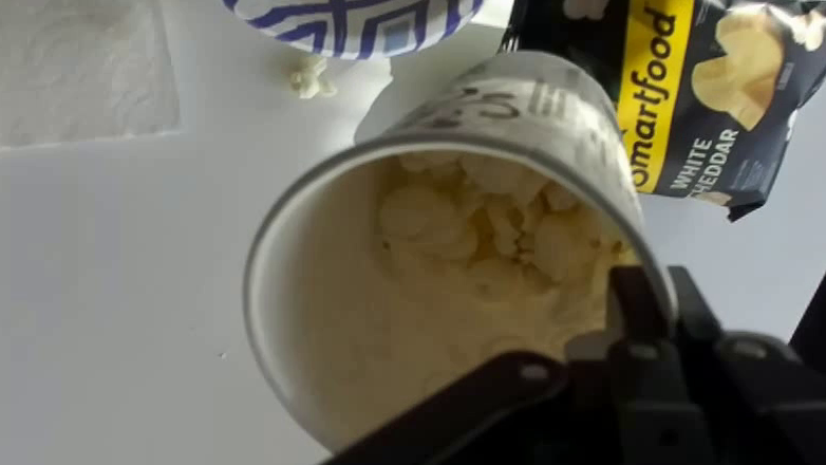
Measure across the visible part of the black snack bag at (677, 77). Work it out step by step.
Physical size ≈ 14.5 cm
Edges: (507, 30), (796, 111)
Size in the image = √((796 - 507)² + (111 - 30)²) = 300 px
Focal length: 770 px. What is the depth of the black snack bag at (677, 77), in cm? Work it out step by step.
Depth = focal length · physical size / size in the image = 770 · 14.5 / 300 = 37.2 cm
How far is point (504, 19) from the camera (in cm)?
35.2
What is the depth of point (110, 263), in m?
0.35
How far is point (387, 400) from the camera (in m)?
0.18
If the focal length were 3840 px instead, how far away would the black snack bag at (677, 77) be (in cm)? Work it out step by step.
Depth = focal length · physical size / size in the image = 3840 · 14.5 / 300 = 185.6 cm
